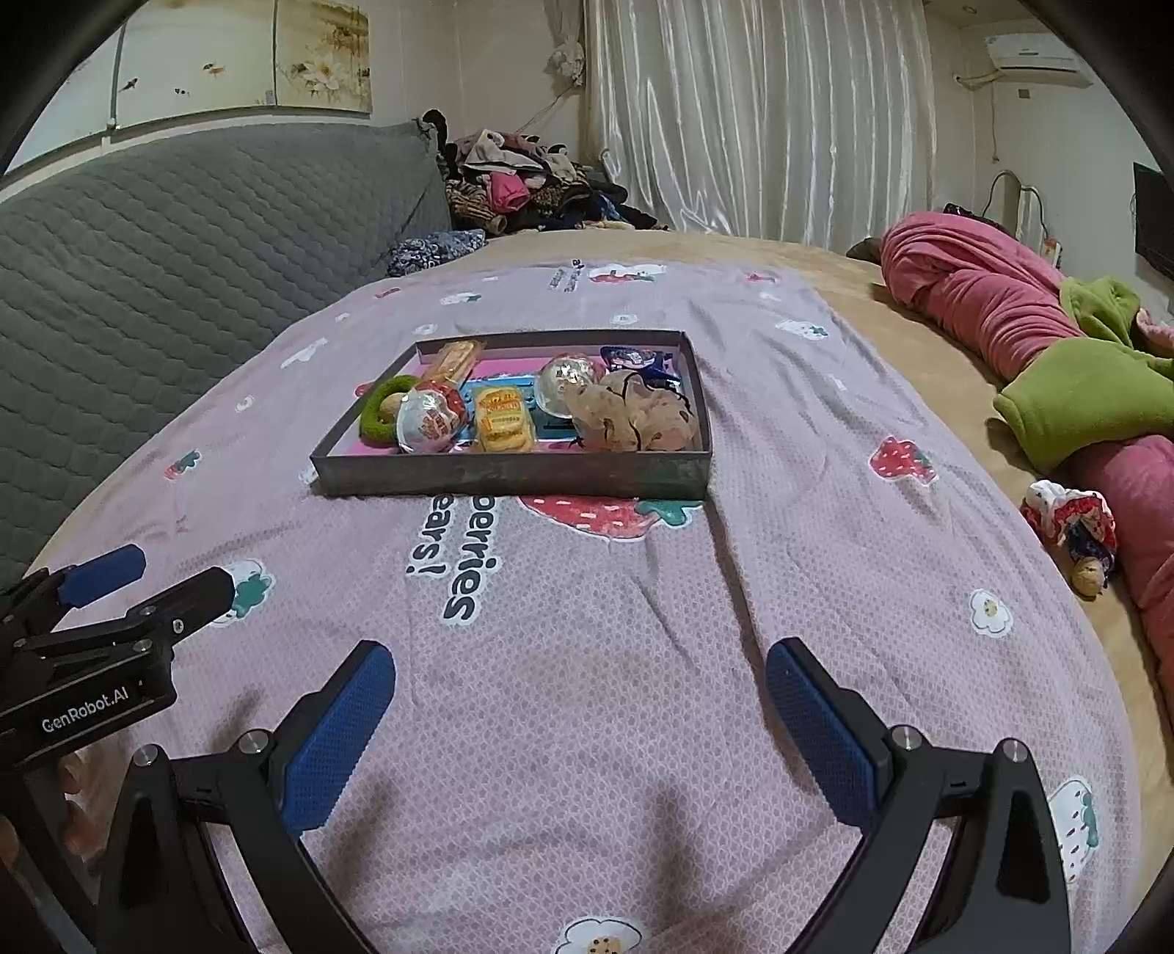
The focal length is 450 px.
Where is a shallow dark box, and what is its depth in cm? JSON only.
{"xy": [514, 478], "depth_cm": 30.0}
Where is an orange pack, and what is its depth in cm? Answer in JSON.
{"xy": [456, 360], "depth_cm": 42.3}
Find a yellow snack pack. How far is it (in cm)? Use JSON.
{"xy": [503, 419], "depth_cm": 32.0}
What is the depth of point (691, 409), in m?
0.355
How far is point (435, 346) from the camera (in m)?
0.475
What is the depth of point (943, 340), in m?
0.558
